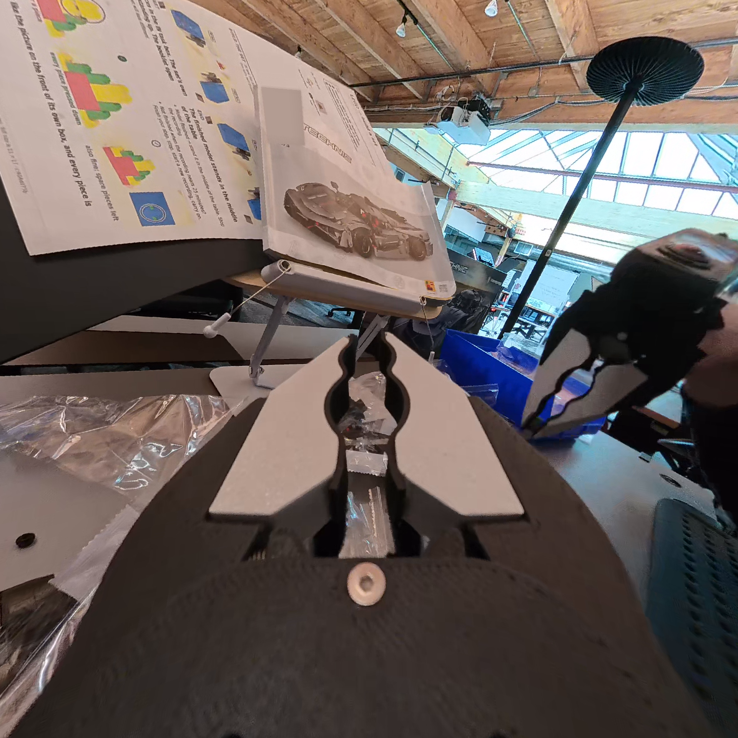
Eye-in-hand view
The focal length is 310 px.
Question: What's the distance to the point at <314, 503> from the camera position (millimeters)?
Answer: Close to 68 mm.

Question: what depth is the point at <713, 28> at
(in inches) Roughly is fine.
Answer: 104 in or so.

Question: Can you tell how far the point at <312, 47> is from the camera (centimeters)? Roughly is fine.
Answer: I'd estimate 467 cm.

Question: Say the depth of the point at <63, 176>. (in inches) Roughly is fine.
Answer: Looks like 9 in.

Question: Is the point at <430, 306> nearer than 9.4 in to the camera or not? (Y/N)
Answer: N

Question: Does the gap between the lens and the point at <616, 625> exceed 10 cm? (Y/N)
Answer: N

